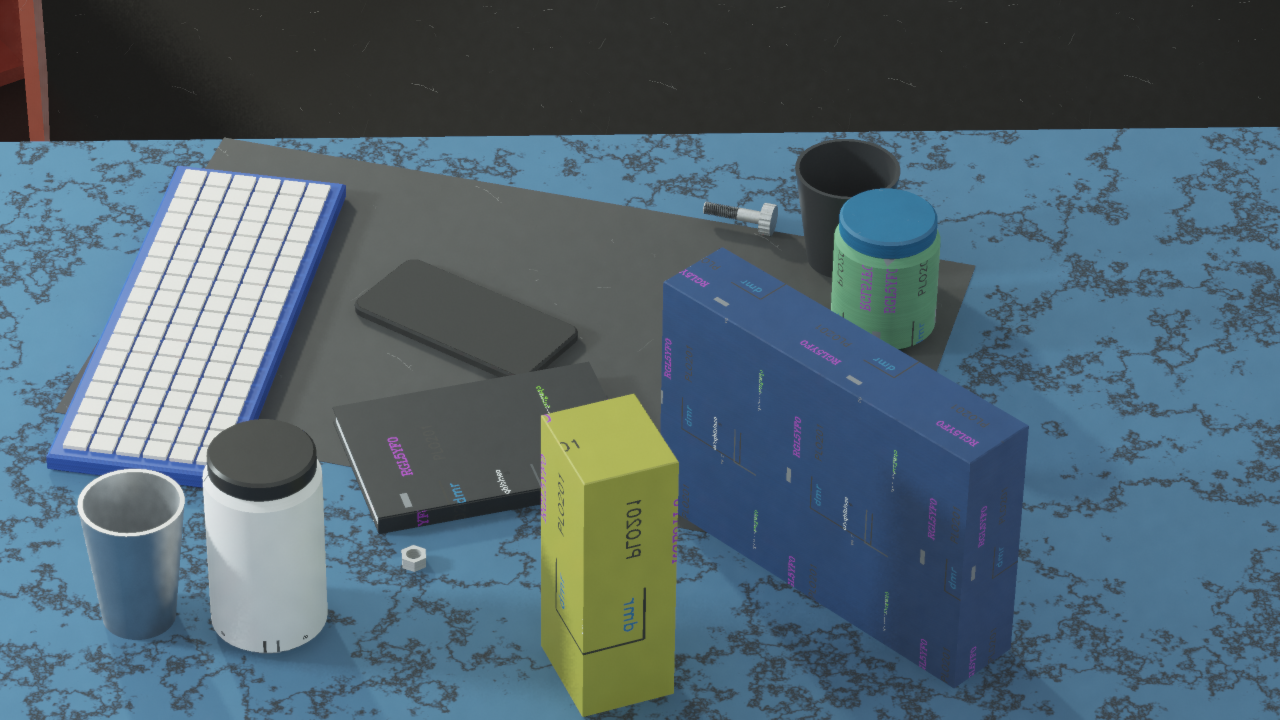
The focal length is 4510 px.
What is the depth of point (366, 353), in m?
3.239
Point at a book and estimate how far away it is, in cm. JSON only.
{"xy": [457, 445], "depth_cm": 313.4}
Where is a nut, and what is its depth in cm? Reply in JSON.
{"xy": [412, 562], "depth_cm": 304.3}
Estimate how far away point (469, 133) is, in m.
4.619
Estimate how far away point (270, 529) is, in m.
2.908
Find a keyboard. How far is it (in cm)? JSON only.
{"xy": [198, 322], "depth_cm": 324.3}
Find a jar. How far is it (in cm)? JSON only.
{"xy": [265, 536], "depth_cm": 291.1}
